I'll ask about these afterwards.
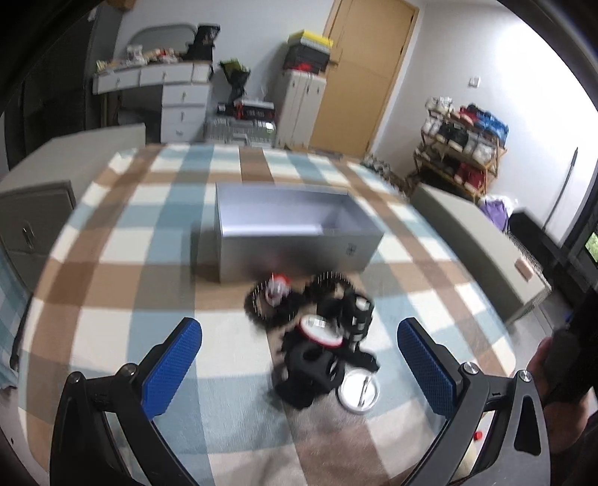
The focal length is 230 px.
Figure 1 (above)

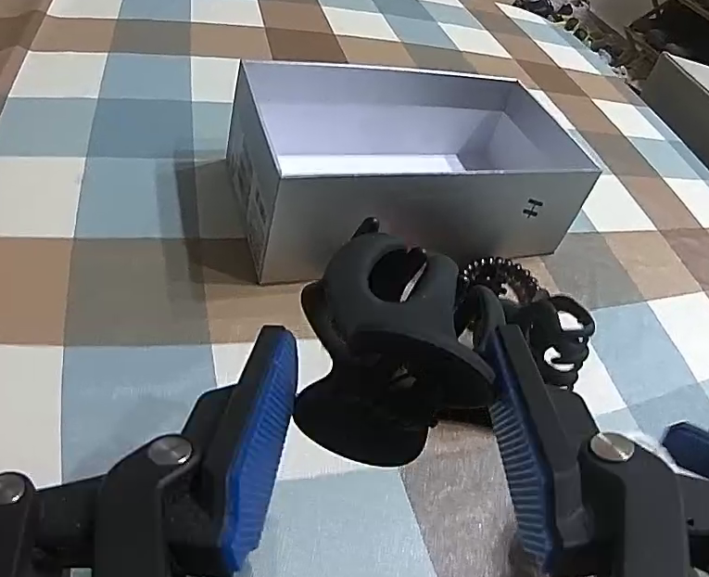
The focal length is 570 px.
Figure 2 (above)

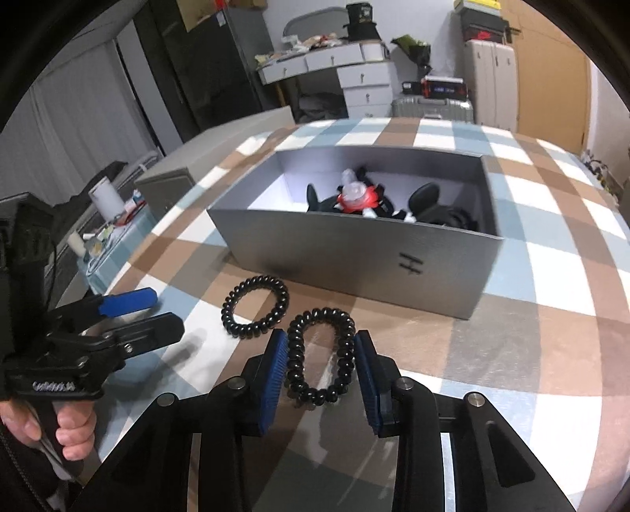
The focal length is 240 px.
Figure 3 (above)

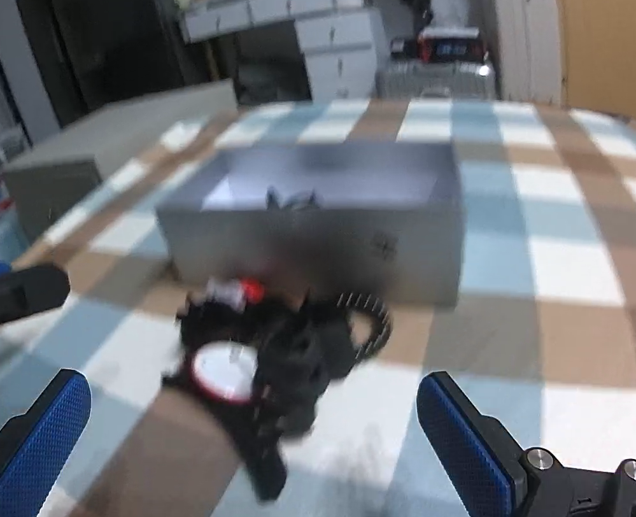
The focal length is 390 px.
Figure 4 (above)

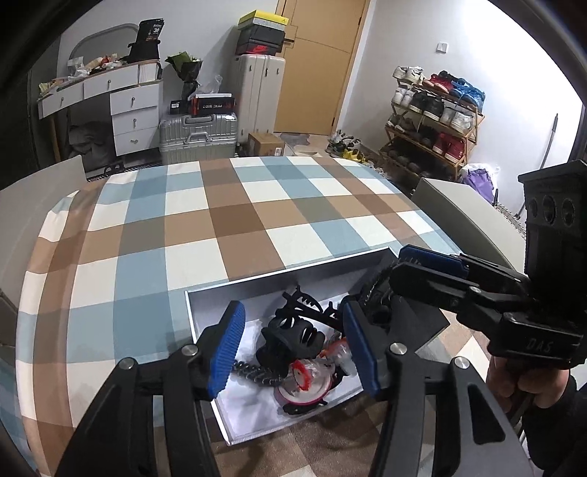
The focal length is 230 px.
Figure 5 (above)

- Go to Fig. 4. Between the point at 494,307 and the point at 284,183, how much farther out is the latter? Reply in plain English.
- Compared with the point at 494,307, the point at 284,183 is farther from the lens by 10 centimetres.
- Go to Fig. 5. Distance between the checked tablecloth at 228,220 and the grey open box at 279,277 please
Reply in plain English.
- The direct distance between the checked tablecloth at 228,220 and the grey open box at 279,277 works out to 16 centimetres.
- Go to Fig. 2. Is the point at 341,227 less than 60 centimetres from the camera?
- Yes.
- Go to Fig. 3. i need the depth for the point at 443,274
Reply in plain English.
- The distance between the lens and the point at 443,274 is 11 centimetres.
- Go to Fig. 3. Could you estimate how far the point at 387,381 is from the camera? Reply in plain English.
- The point at 387,381 is at a depth of 8 centimetres.
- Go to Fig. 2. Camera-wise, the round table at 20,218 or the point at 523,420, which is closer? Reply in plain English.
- Of the round table at 20,218 and the point at 523,420, nearest the camera position is the point at 523,420.
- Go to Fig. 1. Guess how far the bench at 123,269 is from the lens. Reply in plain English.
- The bench at 123,269 sits 19 centimetres from the camera.
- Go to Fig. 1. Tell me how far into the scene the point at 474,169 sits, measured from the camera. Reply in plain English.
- The point at 474,169 has a depth from the camera of 108 centimetres.
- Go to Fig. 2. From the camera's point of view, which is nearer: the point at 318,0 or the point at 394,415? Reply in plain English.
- Depth-wise, of the point at 318,0 and the point at 394,415, the nearer is the point at 394,415.
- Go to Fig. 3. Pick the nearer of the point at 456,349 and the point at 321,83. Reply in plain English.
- Between the point at 456,349 and the point at 321,83, the one closer to the camera is the point at 456,349.
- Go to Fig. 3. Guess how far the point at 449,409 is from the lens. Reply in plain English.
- Relative to the camera, the point at 449,409 sits at a depth of 6 centimetres.
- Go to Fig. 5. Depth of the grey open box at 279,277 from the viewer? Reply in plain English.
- The camera is separated from the grey open box at 279,277 by 16 centimetres.
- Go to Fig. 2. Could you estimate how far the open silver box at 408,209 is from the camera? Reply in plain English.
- The open silver box at 408,209 has a depth from the camera of 26 centimetres.
